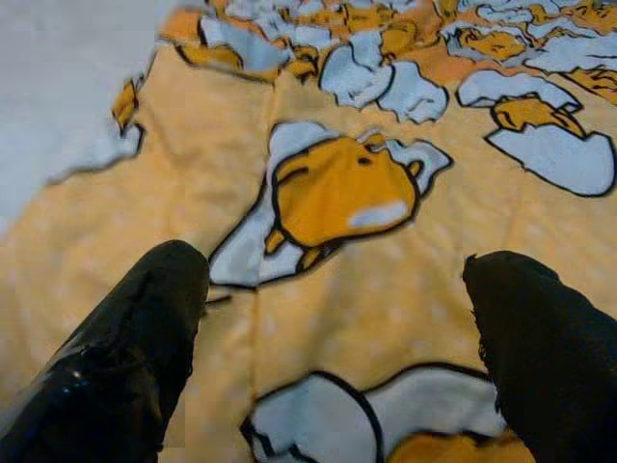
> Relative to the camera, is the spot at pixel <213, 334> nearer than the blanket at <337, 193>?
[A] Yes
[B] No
A
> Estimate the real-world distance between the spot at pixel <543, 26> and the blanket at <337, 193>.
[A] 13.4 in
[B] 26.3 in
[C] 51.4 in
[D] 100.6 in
B
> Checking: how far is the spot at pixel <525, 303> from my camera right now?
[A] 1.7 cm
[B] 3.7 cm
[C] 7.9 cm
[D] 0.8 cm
C
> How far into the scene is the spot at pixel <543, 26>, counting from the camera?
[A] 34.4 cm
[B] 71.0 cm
B
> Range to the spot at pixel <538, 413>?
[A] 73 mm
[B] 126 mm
A
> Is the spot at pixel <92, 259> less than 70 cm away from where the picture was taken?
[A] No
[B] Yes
B
